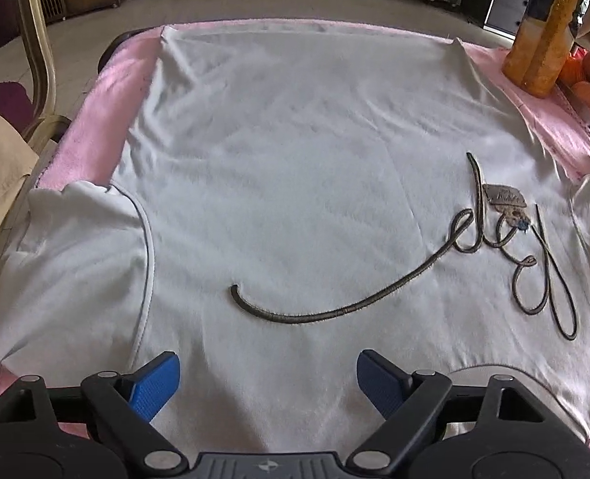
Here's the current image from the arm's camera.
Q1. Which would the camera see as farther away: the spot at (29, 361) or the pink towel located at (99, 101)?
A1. the pink towel located at (99, 101)

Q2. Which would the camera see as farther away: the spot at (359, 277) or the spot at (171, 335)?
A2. the spot at (359, 277)

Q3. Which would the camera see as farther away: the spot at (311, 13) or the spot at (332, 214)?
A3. the spot at (311, 13)

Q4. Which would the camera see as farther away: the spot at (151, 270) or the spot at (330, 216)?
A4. the spot at (330, 216)

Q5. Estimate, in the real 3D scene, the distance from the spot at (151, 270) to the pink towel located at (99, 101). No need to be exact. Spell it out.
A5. twenty-three centimetres

